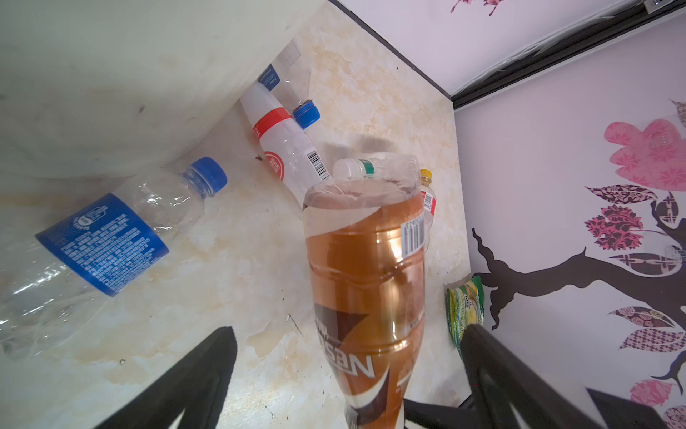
Q: If this image were projected onto a thin translucent screen, which side of the brown bottle located at (x=360, y=347) would the blue-capped bottle located at (x=72, y=267) seem to be on, right or left, to someone standing behind the screen?
A. left B. right
A: B.
Q: If the image is revealed gradually from the bottom up, which of the blue-capped bottle located at (x=72, y=267) or the brown bottle located at (x=360, y=347) appears last?
A. the brown bottle B. the blue-capped bottle
A: B.
Q: For someone standing opposite the camera and facing it, is the brown bottle located at (x=360, y=347) to their right or left of the blue-capped bottle located at (x=72, y=267)?
A. left B. right
A: A.
